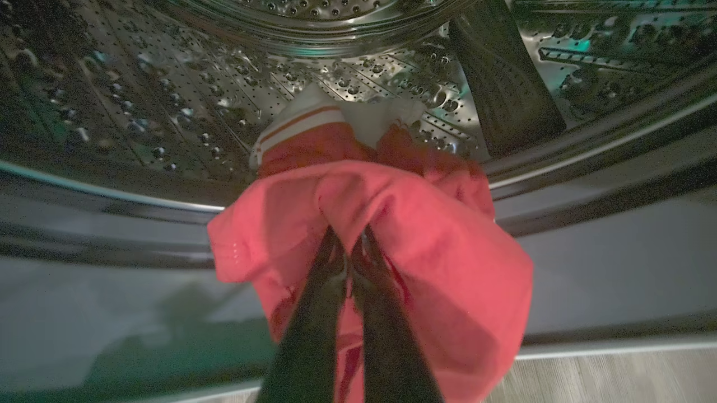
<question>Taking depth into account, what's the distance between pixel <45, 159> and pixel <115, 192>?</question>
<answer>around 30 mm</answer>
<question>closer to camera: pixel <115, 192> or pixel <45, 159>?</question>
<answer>pixel <45, 159></answer>
